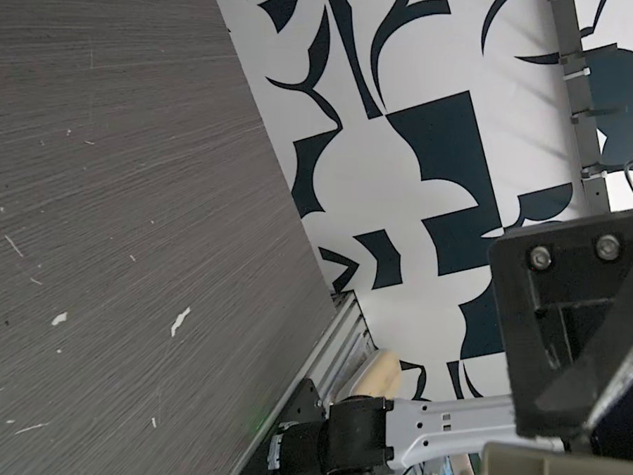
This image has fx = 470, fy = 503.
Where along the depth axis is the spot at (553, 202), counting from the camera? The estimated depth of the spot at (553, 202) from the camera is 0.664 meters.
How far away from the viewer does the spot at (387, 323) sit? The camera sees the spot at (387, 323) at a depth of 0.854 meters.
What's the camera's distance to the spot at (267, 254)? As far as I can tell, the spot at (267, 254) is 0.670 meters from the camera.
